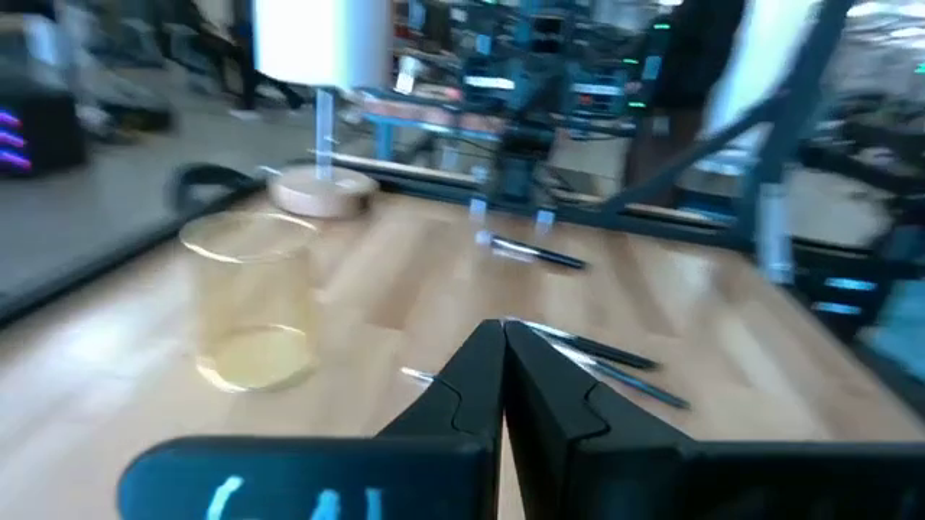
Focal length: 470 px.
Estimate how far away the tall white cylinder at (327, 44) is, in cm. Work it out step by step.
Physical size ≈ 16.2 cm
Edge pixels: (255, 44), (392, 44)
Apparent size = 392 - 255 = 137 px
Depth = focal length * physical size / apparent size = 470 * 16.2 / 137 = 55.6 cm
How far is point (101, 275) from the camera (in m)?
0.42
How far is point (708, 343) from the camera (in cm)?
46.7
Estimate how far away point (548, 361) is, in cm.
8.3
